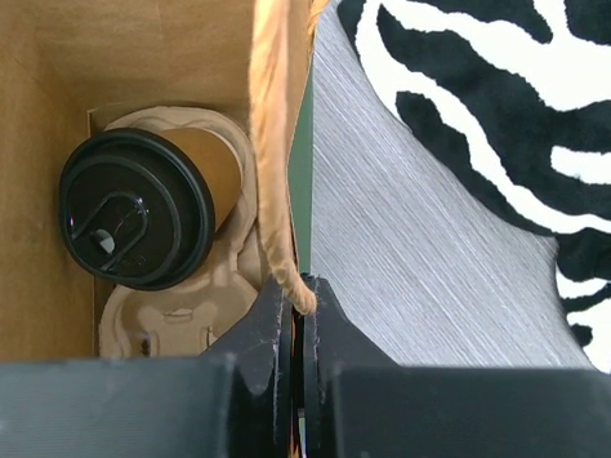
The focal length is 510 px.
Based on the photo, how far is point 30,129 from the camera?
7.60 inches

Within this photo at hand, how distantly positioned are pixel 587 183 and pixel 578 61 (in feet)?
0.279

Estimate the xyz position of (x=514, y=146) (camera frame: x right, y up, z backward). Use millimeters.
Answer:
(161, 63, -384)

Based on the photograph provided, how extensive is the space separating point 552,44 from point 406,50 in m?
0.115

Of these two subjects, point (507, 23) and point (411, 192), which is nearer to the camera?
point (507, 23)

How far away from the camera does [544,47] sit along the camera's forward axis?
33.7 centimetres

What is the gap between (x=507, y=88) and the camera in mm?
365

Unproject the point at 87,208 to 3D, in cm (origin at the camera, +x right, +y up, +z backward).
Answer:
(-8.7, 0.8, -20.1)

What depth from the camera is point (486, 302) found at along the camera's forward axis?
0.422 m

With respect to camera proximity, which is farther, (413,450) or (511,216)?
(511,216)

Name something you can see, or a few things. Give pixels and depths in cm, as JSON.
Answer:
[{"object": "tan pulp tray", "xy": [174, 305], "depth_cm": 23.7}, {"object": "takeout coffee", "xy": [135, 208], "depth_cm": 19.3}]

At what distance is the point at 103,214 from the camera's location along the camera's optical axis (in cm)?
19.9

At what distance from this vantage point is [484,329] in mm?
418

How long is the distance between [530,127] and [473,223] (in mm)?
97

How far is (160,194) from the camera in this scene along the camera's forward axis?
187 mm

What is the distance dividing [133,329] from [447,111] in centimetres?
29.0

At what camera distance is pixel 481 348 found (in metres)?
0.416

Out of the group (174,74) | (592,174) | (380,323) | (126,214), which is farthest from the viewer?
(380,323)
